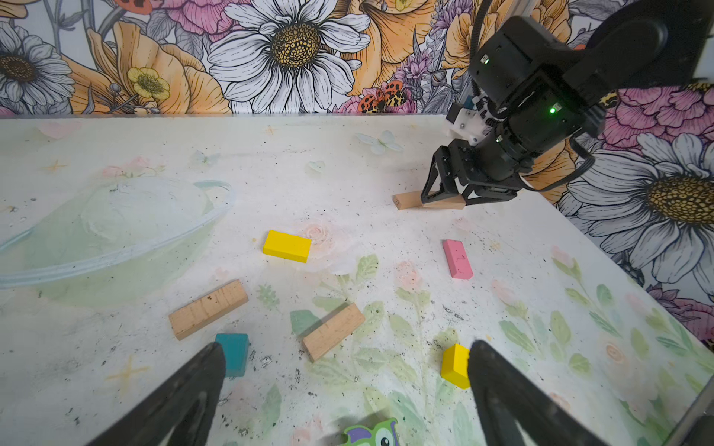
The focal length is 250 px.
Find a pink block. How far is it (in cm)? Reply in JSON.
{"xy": [457, 259], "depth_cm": 39.9}
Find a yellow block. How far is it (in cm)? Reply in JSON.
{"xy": [288, 246], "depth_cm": 34.7}
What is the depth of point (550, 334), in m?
0.365
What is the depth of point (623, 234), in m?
0.544
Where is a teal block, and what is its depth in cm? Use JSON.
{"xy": [234, 342], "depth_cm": 24.7}
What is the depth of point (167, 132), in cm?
46.3
